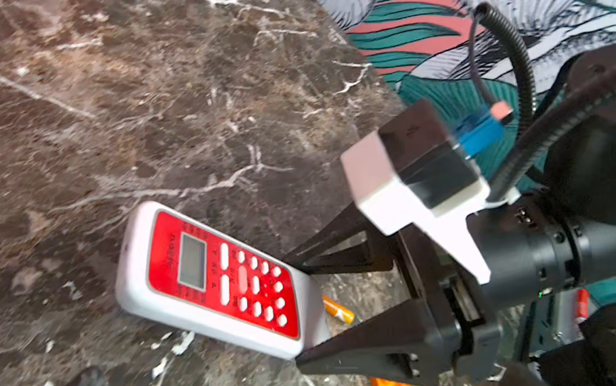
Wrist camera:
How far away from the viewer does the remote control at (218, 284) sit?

200 millimeters

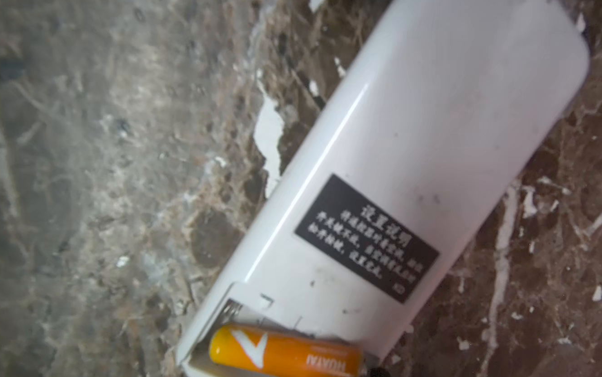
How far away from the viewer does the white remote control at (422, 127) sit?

72 millimeters

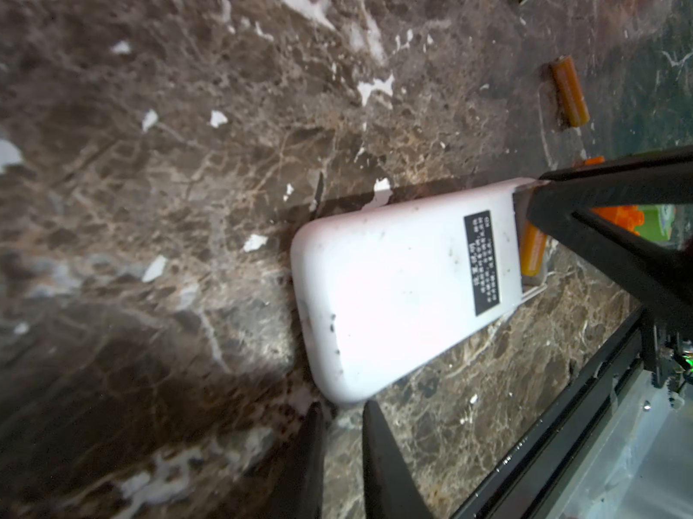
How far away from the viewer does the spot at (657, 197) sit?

103 millimeters

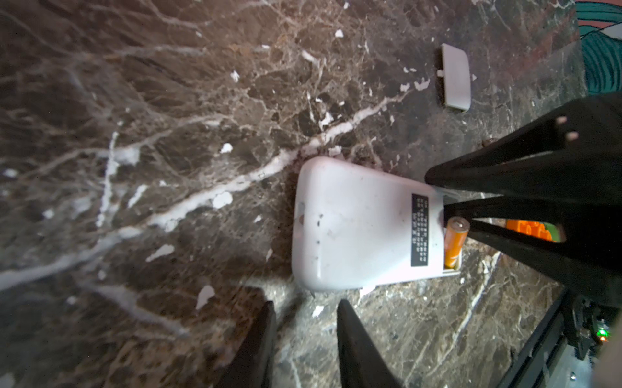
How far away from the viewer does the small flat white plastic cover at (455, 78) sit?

180 millimeters

